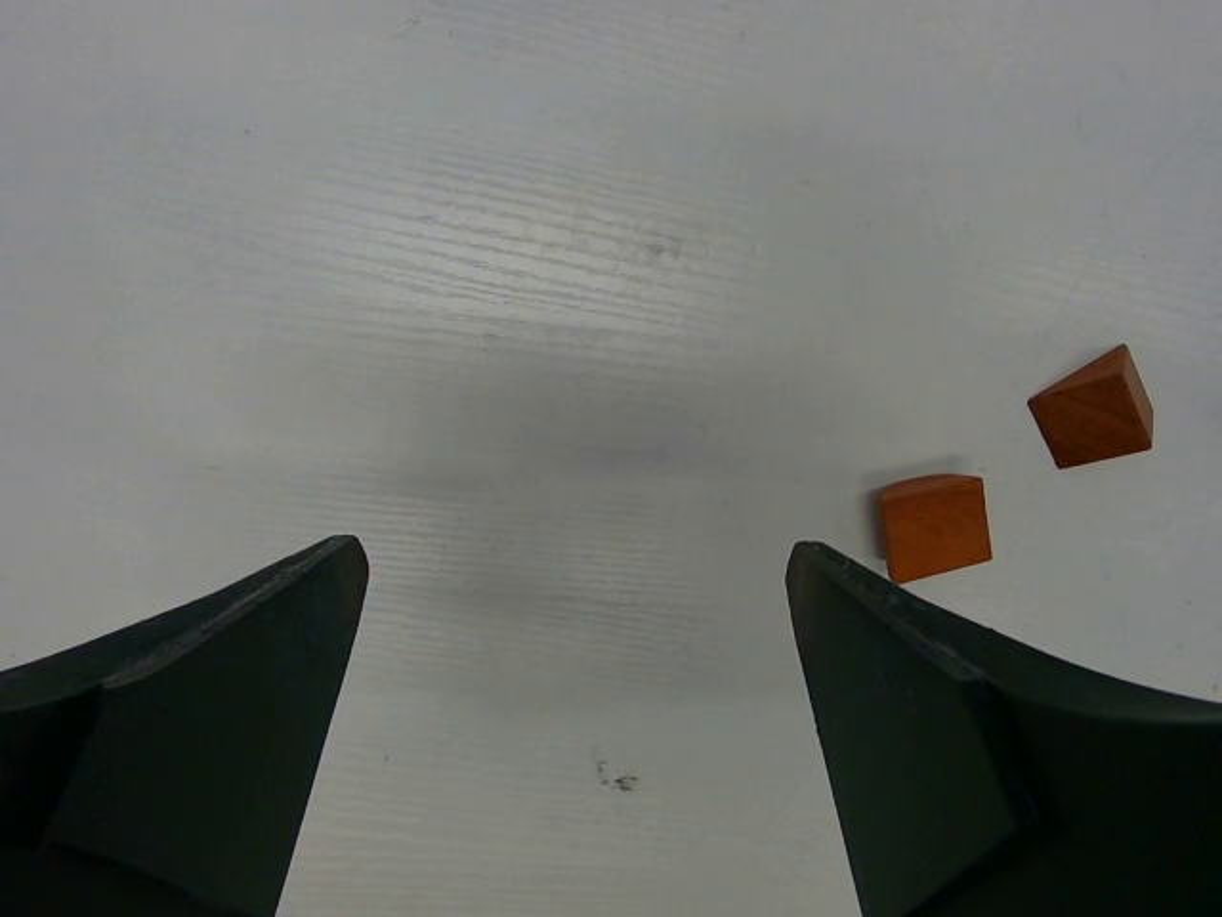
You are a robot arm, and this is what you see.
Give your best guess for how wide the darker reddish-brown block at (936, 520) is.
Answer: 3.5 centimetres
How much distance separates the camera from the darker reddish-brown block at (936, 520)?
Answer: 24.4 centimetres
